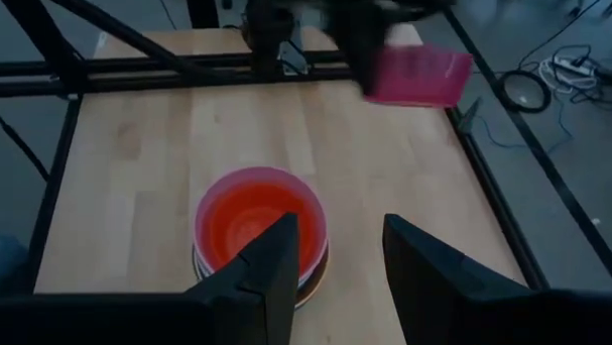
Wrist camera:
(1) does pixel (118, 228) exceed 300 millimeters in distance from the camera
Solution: Yep.
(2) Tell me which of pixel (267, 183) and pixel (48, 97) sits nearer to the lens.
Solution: Pixel (267, 183) is nearer.
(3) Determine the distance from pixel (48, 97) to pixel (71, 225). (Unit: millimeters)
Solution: 294 millimeters or so.
